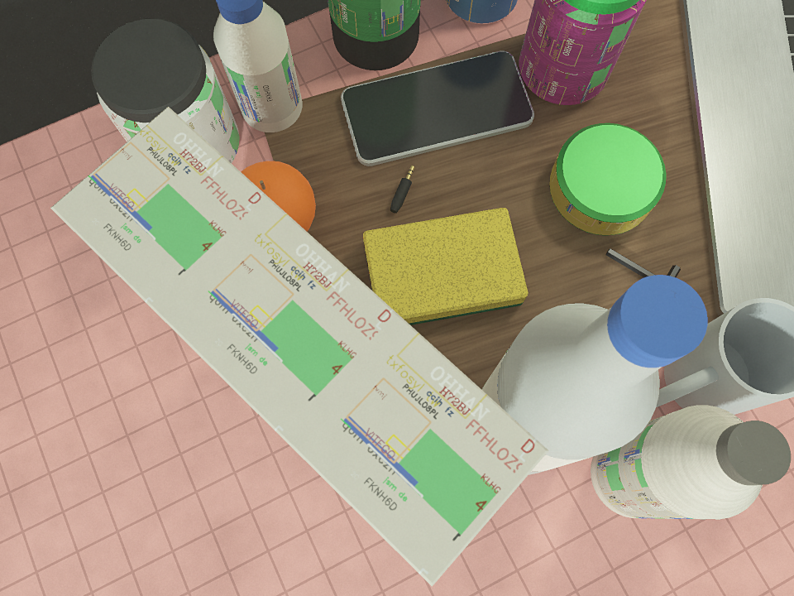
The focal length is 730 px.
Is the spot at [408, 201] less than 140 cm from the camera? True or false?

true

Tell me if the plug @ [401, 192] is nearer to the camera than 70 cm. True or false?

true

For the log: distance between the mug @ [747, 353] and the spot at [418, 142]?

30.1 cm

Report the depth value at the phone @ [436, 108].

60.7 cm

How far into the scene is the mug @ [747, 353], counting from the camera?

54.1 cm

